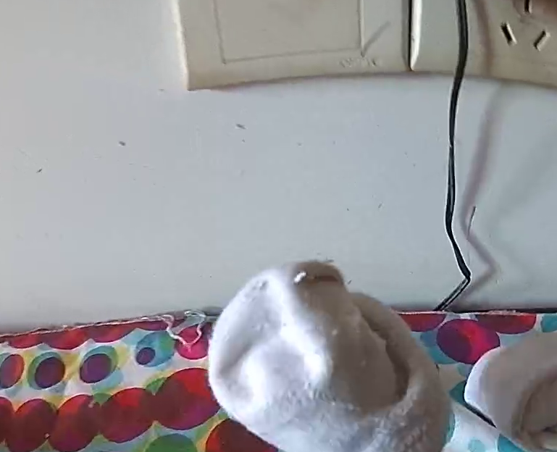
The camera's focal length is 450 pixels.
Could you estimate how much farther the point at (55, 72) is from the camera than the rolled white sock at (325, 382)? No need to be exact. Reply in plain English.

The distance from the camera to the point at (55, 72) minus the distance to the rolled white sock at (325, 382) comes out to 99 millimetres.

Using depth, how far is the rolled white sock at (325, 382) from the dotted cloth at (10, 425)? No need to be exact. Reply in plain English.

From the rolled white sock at (325, 382) to the dotted cloth at (10, 425) it is 202 millimetres.

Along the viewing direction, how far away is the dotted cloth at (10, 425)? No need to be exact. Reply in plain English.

The depth of the dotted cloth at (10, 425) is 188 millimetres.

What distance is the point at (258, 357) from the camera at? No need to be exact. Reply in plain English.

The point at (258, 357) has a depth from the camera of 83 millimetres.

